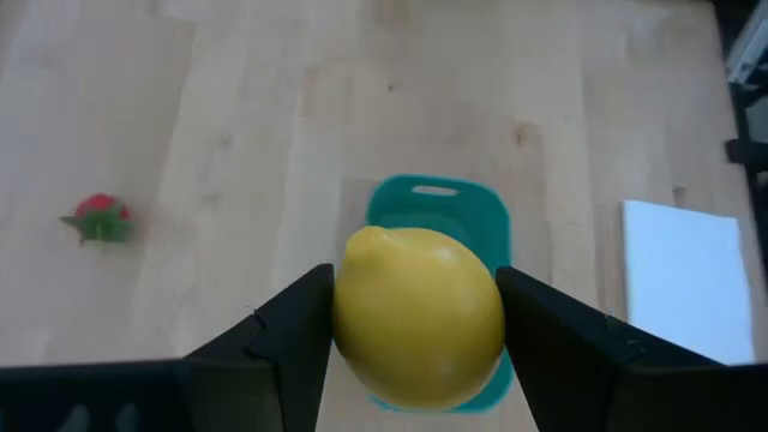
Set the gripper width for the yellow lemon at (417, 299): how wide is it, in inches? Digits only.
1.6
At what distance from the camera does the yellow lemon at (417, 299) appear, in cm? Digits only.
8.3
